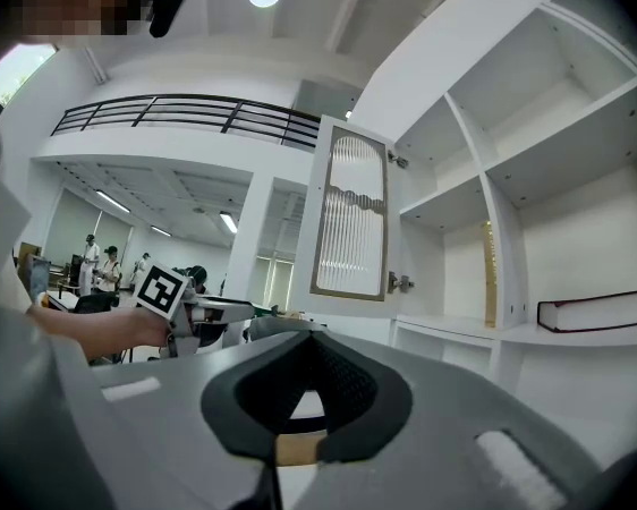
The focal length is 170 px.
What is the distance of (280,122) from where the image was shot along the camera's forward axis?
72.80 inches

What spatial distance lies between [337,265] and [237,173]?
164.1cm

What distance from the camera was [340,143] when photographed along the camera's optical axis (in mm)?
496

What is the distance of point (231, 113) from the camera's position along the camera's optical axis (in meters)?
1.642

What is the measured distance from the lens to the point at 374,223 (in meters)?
0.475

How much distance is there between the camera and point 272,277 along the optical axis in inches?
194.40

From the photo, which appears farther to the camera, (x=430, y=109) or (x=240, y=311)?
(x=430, y=109)

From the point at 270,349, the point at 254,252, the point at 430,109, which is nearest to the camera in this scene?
the point at 270,349

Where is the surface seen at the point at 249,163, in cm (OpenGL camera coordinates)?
(-66.3, 88.9, -147.6)

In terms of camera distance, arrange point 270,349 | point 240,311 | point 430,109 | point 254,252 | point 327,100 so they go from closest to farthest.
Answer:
point 270,349
point 240,311
point 430,109
point 254,252
point 327,100

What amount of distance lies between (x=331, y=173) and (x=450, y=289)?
0.543 meters

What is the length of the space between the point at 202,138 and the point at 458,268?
2.287 metres

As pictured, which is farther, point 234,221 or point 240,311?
point 234,221

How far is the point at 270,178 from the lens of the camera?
4.968ft

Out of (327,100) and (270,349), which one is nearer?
(270,349)

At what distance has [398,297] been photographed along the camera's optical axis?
1.501ft

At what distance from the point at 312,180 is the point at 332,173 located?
0.226 feet

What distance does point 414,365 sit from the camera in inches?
2.51

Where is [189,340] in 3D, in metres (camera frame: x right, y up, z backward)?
(-0.194, -0.131, -0.207)

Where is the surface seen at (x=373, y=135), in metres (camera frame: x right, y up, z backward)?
(0.206, 0.439, -0.540)

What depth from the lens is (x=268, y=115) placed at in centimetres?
177.6

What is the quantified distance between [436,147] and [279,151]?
1505 millimetres

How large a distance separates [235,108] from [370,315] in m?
2.689
